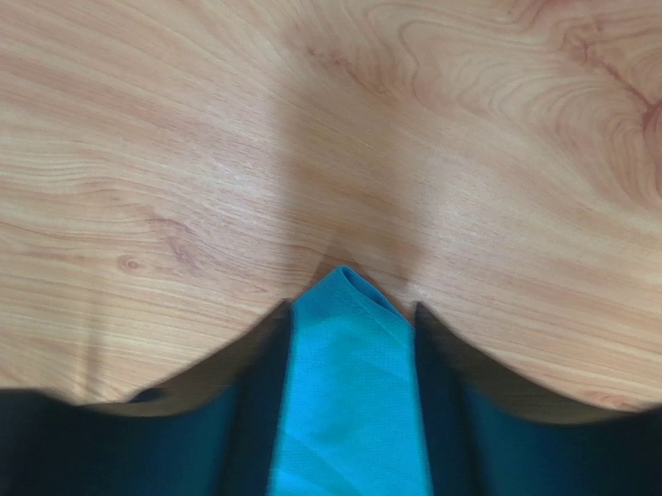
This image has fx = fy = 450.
<question>what is distance of the teal-blue t-shirt seen at (348, 414) to the camera
I need it in millimeters. Answer in JSON.</question>
<answer>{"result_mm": 173}</answer>
<question>Find the depth of the spot at pixel (416, 87). I need it in millimeters. Answer in JSON.</question>
<answer>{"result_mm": 132}</answer>
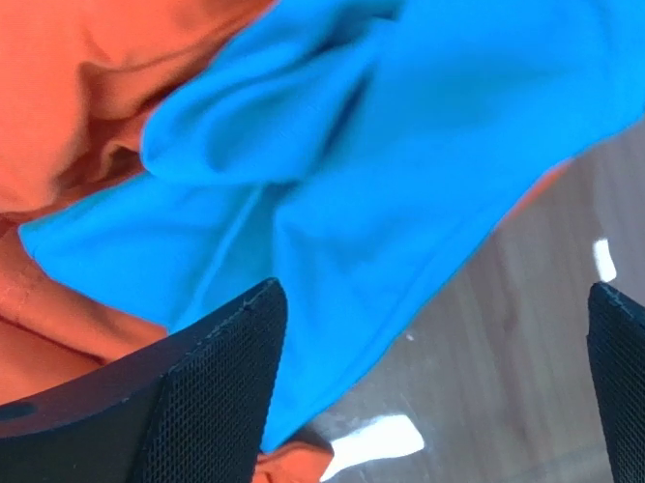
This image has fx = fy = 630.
<question>what is distance of the spot at pixel (390, 404) to the camera
I need it in millimeters. Answer in JSON.</question>
<answer>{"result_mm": 300}</answer>
<question>Find the depth of the crumpled teal-blue cloth t-shirt seen at (436, 113). I need it in millimeters. Answer in JSON.</question>
<answer>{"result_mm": 197}</answer>
